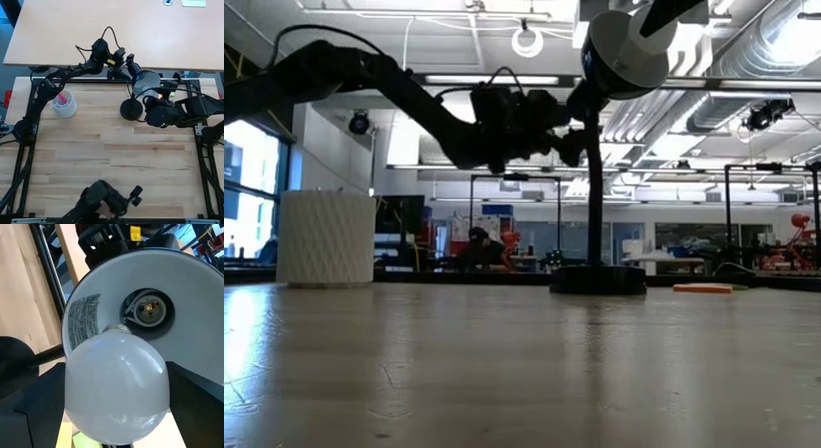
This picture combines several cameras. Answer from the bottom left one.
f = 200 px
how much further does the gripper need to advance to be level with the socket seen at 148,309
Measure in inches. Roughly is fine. ~4 inches
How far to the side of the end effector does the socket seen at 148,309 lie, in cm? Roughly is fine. right by 4 centimeters
